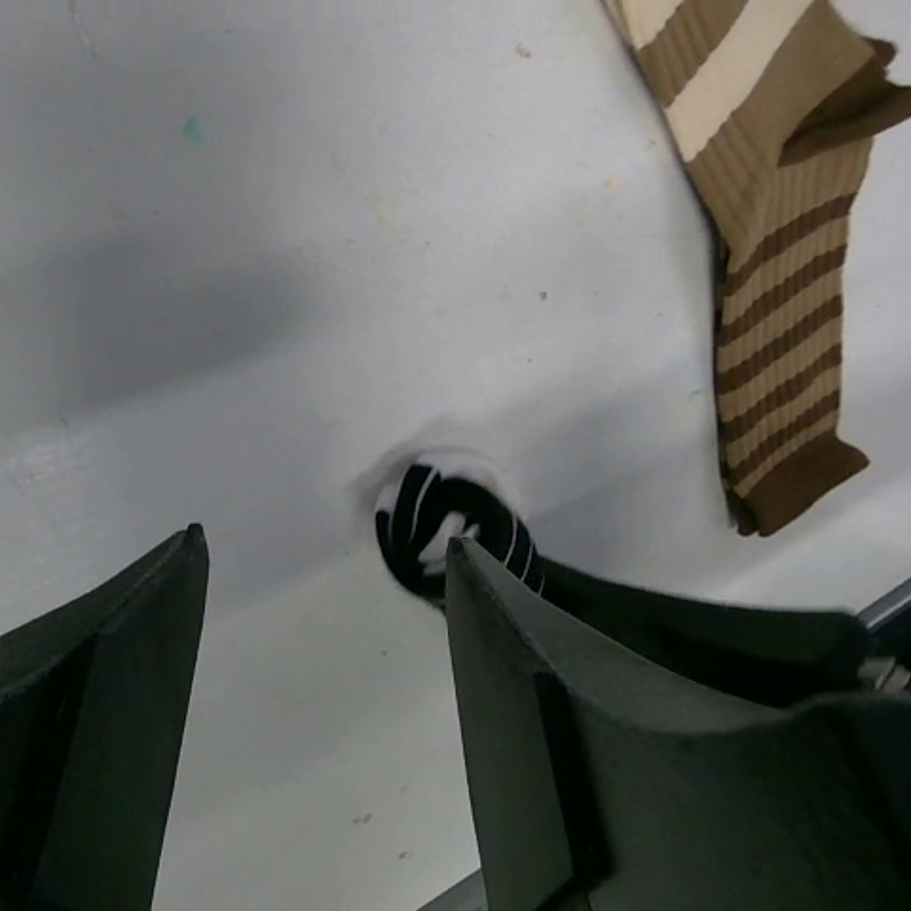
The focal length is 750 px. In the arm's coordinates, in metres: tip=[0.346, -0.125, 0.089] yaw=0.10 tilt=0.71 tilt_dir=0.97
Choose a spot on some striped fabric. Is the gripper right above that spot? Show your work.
Striped fabric: at (777, 95)
Spot straight below the gripper: (203, 434)
Offset right in the image ≈ 0.211 m
Offset up in the image ≈ 0.100 m
Image right, in the arm's axes = (cos(yaw), sin(yaw)) = (cos(0.10), sin(0.10)) = (0.995, 0.100)
Image up, in the arm's axes = (-sin(yaw), cos(yaw)) = (-0.100, 0.995)
Move = offset right · image right + offset up · image up = 0.211 · (0.995, 0.100) + 0.100 · (-0.100, 0.995) = (0.200, 0.121) m
Goal = tip + move = (0.346, -0.125) + (0.200, 0.121) = (0.546, -0.004) m
Distance to move = √(0.200² + 0.121²) = 0.234 m
Lined up (within 0.02 m)? 0.234 ≥ 0.02, so no
